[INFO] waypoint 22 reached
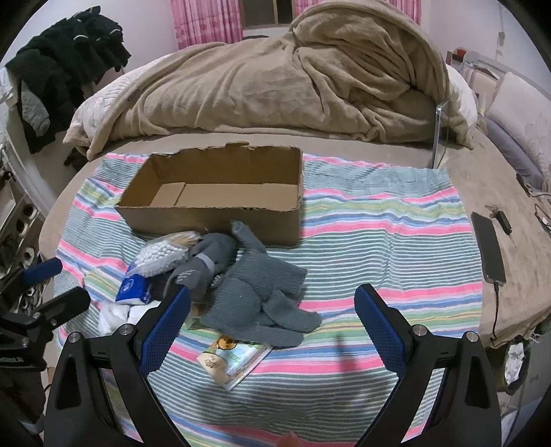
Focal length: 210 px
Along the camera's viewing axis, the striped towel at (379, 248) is 9.4 inches out.
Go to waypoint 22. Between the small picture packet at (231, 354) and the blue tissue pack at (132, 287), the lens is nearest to the small picture packet.
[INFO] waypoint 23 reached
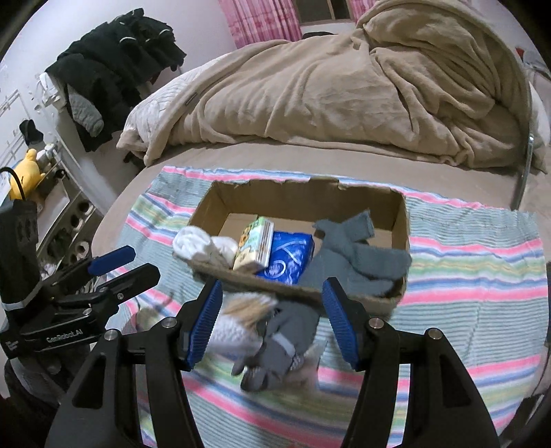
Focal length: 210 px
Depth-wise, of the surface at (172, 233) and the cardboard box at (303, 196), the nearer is the cardboard box at (303, 196).
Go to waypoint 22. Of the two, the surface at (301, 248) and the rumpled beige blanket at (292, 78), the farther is the rumpled beige blanket at (292, 78).
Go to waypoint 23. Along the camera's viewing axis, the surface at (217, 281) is 4.4 inches out.
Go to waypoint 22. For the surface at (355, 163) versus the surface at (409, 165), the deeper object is the surface at (409, 165).
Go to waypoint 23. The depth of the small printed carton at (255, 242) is 9.5 inches.
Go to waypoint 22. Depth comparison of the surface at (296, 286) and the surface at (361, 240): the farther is the surface at (361, 240).
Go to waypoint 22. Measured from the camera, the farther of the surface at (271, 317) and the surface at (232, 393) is the surface at (271, 317).
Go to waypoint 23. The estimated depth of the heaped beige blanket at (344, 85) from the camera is 13.6 inches.
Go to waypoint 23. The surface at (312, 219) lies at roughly 11.2 inches from the camera.
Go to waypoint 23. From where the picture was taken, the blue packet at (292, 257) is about 9.4 inches away.
